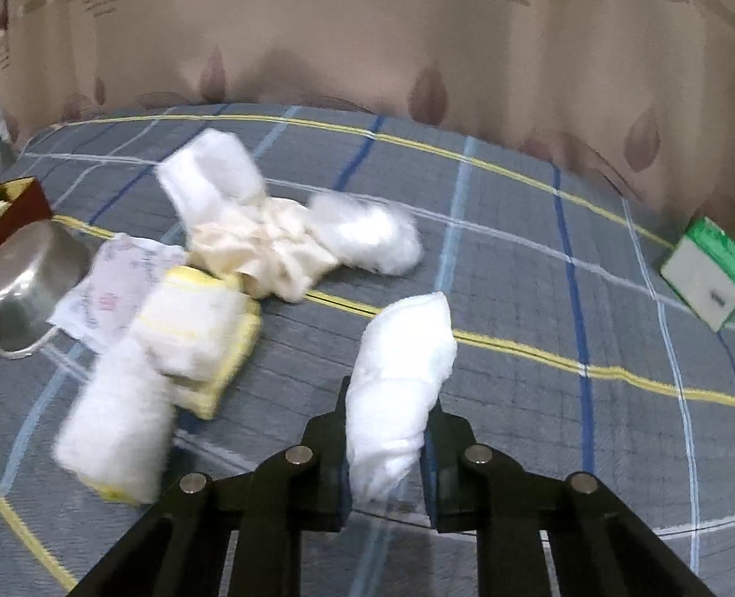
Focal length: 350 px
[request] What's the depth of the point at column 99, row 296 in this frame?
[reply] 17.6 centimetres
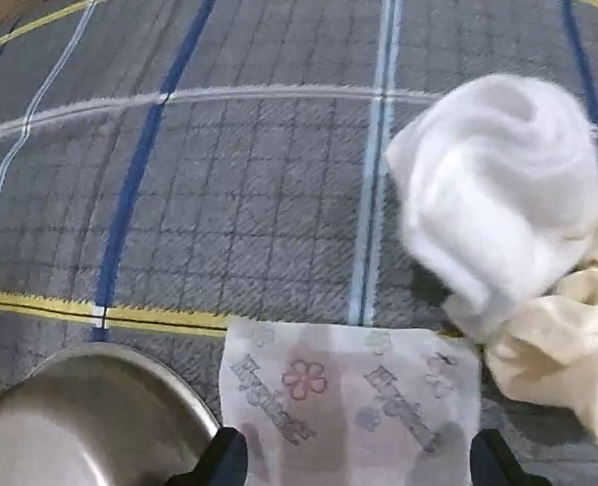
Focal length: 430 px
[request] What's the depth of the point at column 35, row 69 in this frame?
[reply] 24.0 centimetres
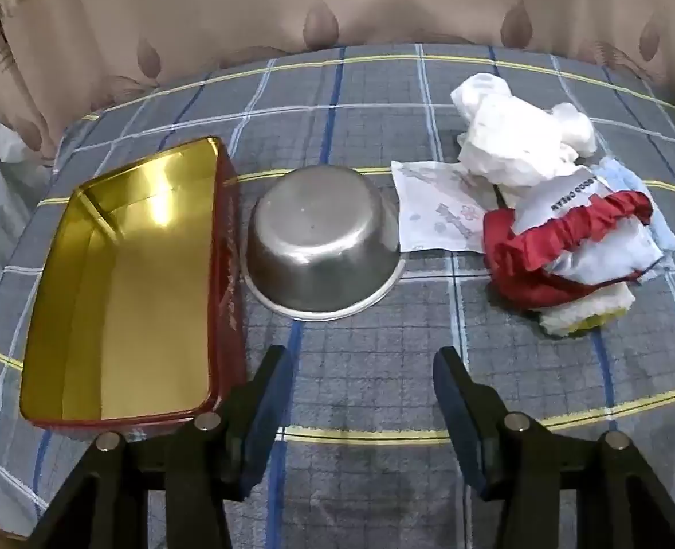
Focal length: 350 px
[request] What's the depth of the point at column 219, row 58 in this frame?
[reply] 44.2 centimetres
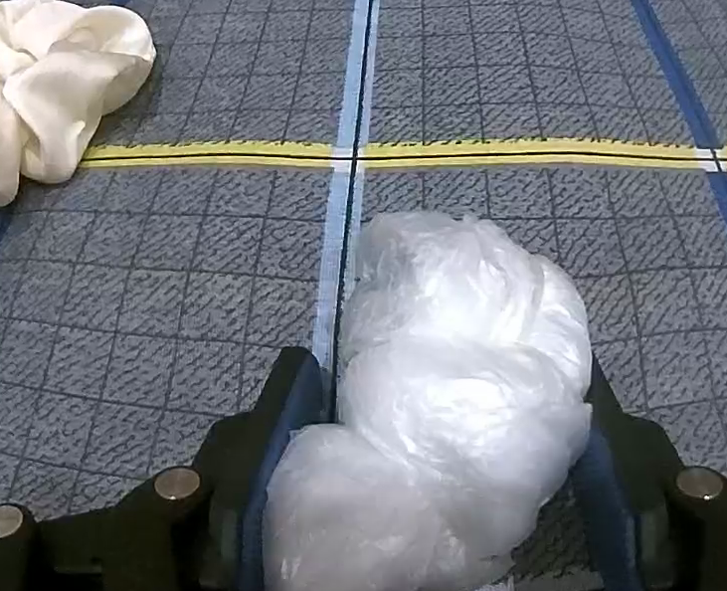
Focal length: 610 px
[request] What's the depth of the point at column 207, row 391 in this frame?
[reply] 12.9 centimetres
